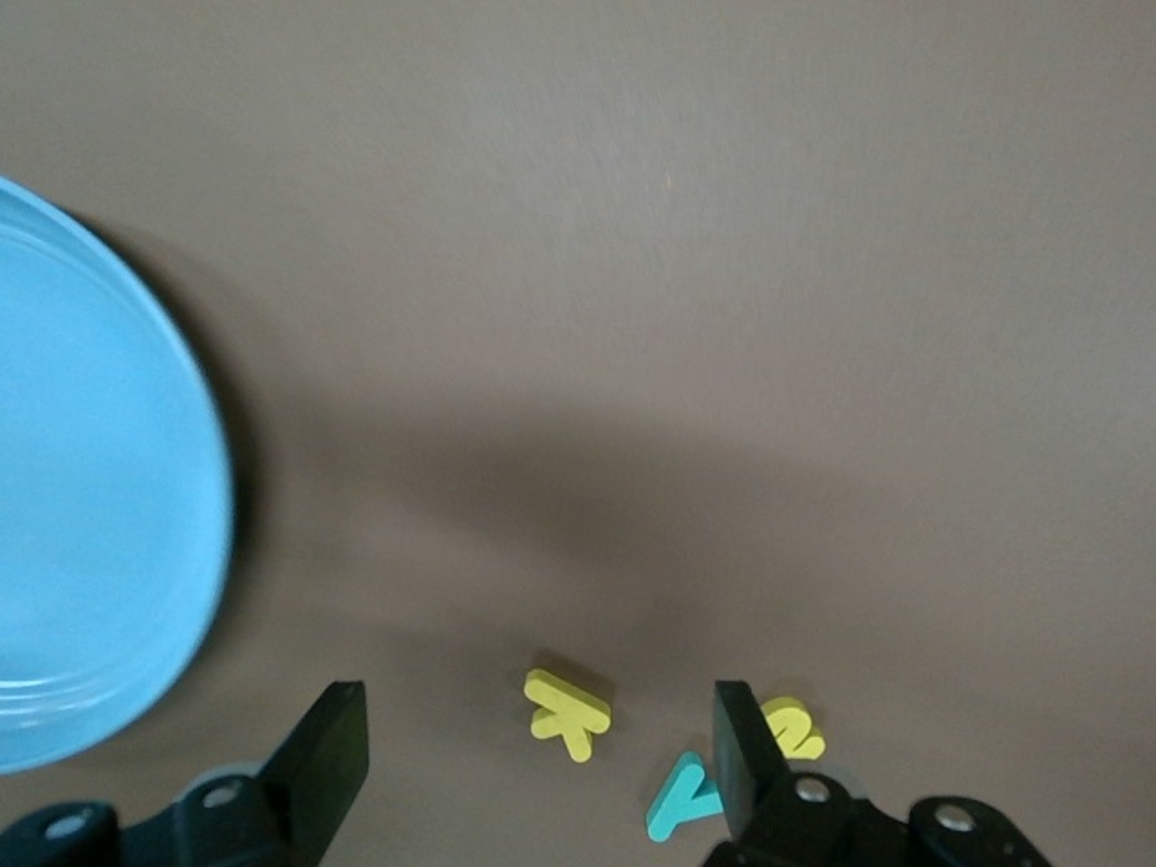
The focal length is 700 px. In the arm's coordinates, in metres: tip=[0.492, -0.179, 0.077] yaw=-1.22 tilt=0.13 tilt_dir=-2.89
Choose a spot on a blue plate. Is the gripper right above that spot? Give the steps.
Blue plate: pixel (114, 456)
Where the gripper would land: (556, 567)
Offset right in the picture ≈ -0.148 m
Offset up in the picture ≈ 0.044 m
Picture right, in the arm's axes = (cos(yaw), sin(yaw)) = (cos(-1.22), sin(-1.22)) = (0.344, -0.939)
Picture up, in the arm's axes = (-sin(yaw), cos(yaw)) = (0.939, 0.344)
Move = offset right × picture right + offset up × picture up = -0.148 × (0.344, -0.939) + 0.044 × (0.939, 0.344) = (-0.010, 0.154) m
Goal = tip + move = (0.492, -0.179) + (-0.010, 0.154) = (0.482, -0.025) m
Distance to move = √((-0.010)² + 0.154²) = 0.154 m
Lined up (within 0.02 m)? 0.154 ≥ 0.02, so no
